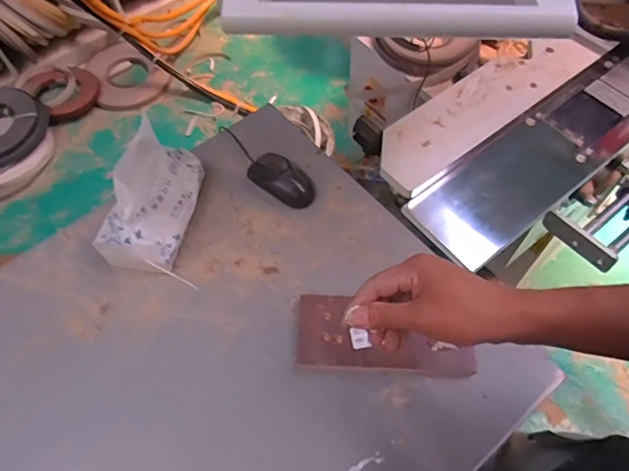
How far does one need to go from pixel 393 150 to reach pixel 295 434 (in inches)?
16.21

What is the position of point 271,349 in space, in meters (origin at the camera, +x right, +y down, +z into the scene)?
(-0.054, 0.143, 0.618)

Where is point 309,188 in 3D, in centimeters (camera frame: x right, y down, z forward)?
(-0.8, -6.8, 71.1)

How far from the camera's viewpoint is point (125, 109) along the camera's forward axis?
2033mm

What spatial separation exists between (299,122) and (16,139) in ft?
3.79

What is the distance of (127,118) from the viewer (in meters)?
2.02

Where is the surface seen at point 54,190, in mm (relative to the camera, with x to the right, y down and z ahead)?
(-977, -171, 1859)

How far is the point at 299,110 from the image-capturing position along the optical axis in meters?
1.49

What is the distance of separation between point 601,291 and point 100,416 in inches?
22.00

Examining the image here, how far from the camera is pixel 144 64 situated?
210.8 cm

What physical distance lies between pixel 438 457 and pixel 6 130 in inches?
77.66

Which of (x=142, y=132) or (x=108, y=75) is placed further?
(x=108, y=75)

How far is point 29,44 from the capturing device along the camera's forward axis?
6.373 ft

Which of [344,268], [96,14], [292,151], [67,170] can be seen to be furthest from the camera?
[67,170]

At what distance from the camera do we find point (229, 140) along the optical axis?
78.6cm

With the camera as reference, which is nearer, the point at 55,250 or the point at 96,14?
the point at 55,250

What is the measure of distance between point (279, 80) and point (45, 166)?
38.39 inches

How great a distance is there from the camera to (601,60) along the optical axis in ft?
2.69

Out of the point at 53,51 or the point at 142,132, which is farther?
the point at 53,51

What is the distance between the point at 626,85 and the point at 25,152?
76.27 inches

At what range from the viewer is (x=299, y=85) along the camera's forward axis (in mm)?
2053

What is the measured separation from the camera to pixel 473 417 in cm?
57.7

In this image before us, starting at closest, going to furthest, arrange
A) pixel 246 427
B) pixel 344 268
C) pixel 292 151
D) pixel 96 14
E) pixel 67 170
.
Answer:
1. pixel 246 427
2. pixel 344 268
3. pixel 292 151
4. pixel 96 14
5. pixel 67 170
